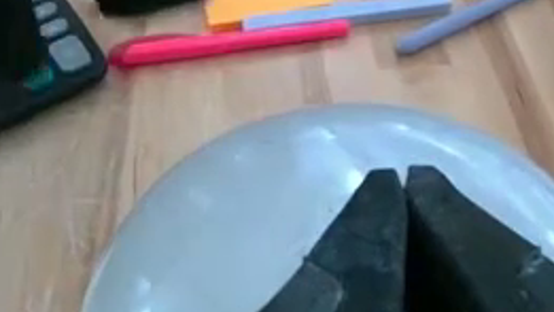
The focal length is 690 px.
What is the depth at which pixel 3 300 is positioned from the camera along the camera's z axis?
0.869ft

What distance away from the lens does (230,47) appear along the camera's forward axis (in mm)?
325

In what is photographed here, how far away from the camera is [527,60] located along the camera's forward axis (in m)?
0.321

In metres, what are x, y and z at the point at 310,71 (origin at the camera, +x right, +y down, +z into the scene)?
(0.016, -0.040, 0.321)

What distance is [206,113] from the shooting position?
12.16 inches

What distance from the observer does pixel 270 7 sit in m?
0.340

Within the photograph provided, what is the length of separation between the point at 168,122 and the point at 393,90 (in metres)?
0.102

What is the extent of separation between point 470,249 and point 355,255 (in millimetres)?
13

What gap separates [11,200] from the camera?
28.8cm

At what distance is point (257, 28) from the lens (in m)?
0.329

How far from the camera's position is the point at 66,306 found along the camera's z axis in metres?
0.263

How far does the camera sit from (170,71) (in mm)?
323

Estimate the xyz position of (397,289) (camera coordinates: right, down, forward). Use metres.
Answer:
(0.012, 0.013, 0.070)

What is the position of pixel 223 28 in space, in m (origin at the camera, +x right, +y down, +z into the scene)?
(-0.025, -0.062, 0.335)

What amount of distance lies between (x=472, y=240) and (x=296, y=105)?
0.234 metres
